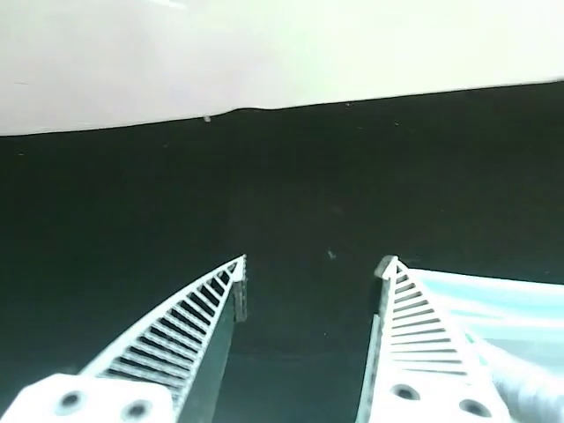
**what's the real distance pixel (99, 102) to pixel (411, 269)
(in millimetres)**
They're about 505 millimetres apart.

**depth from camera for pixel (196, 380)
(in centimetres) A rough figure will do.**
It's 9 centimetres away.

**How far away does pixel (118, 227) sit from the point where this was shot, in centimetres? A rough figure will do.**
Pixel (118, 227) sits about 45 centimetres away.

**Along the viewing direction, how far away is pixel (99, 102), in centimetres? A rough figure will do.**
That's 60 centimetres.

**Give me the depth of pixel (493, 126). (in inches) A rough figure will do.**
About 17 inches.

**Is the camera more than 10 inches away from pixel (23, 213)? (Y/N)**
Y

